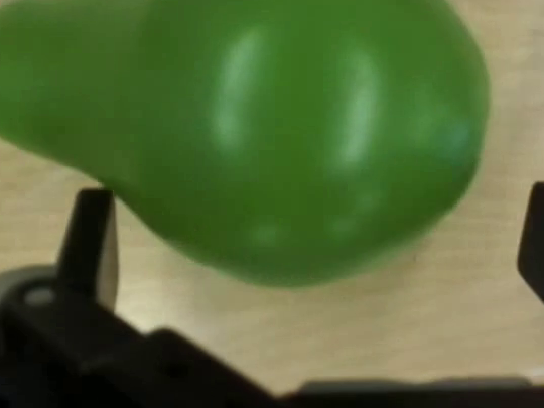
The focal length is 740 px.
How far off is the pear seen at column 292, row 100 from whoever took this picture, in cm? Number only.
12.0
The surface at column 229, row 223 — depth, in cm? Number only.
12.7
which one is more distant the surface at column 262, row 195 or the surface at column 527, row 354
surface at column 527, row 354
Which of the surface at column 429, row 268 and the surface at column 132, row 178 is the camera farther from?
surface at column 429, row 268
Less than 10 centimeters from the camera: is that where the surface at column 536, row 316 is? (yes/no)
No.
